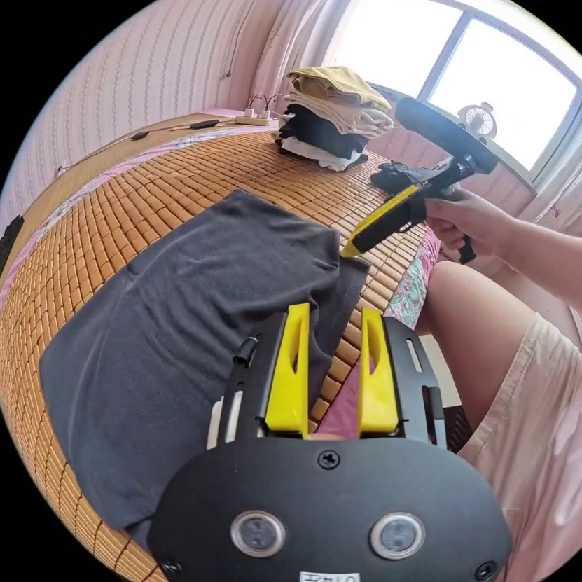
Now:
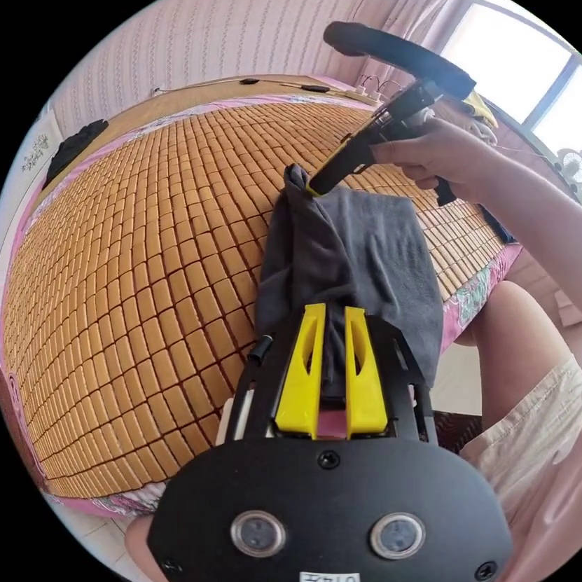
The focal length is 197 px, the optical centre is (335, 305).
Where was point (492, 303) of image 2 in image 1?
[434, 290]
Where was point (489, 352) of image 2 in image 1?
[447, 343]
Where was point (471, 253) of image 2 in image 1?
[395, 251]
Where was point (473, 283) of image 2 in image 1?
[406, 282]
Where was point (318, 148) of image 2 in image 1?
[204, 194]
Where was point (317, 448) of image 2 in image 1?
on the gripper
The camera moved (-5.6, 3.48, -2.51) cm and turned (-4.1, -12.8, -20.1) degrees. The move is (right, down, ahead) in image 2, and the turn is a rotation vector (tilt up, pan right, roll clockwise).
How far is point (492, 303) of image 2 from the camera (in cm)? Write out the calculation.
In image 1: (434, 290)
Lens distortion: too large to triangulate
Depth ~ 31.9 cm
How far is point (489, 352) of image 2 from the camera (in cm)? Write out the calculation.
In image 1: (447, 343)
Lens distortion: too large to triangulate
Depth ~ 28.5 cm
